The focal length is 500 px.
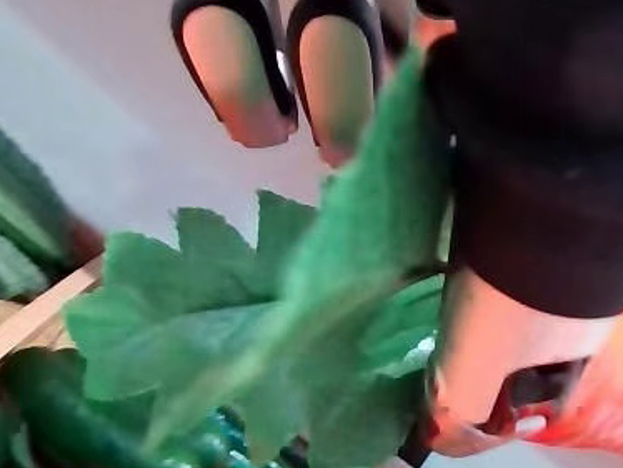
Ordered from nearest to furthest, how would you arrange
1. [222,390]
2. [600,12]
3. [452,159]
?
[600,12] → [452,159] → [222,390]

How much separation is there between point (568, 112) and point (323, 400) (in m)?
0.088

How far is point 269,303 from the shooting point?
12.7 cm

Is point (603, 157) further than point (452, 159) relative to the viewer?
No

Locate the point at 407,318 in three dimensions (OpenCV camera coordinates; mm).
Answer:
(22, 19, 112)

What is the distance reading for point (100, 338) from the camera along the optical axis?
0.145m

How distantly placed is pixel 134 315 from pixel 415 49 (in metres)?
0.105

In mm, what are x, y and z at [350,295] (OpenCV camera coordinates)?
(8, 12, 98)

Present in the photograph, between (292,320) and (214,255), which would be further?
(214,255)

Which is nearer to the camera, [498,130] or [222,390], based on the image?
[498,130]

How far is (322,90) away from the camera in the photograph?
0.125 meters

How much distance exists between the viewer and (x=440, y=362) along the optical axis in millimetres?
90

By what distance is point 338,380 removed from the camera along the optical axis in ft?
0.383

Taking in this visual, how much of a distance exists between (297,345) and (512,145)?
6.8cm

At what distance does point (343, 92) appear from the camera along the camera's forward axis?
125 mm

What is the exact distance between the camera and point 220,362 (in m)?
0.119

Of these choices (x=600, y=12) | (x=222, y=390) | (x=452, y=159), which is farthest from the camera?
(x=222, y=390)

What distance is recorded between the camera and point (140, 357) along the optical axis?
13.6 cm

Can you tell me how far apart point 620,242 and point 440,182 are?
3.3 cm

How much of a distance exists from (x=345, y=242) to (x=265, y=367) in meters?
0.037

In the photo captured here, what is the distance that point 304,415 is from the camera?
4.70 inches

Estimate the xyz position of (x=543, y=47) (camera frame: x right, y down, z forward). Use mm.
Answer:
(24, -20, 50)

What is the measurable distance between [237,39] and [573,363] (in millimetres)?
95
